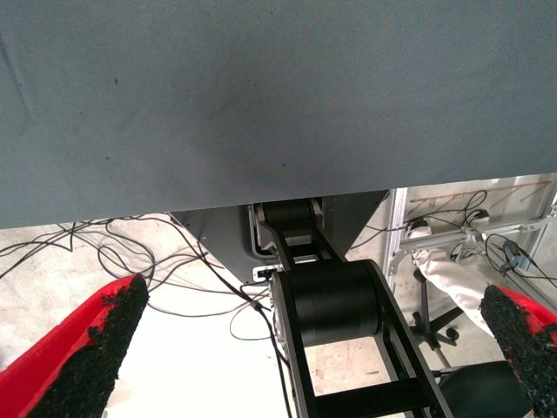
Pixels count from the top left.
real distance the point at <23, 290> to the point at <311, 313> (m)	1.32
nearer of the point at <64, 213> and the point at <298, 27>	point at <298, 27>
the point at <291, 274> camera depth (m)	0.53
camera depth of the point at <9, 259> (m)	1.21
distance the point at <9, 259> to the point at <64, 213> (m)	1.34
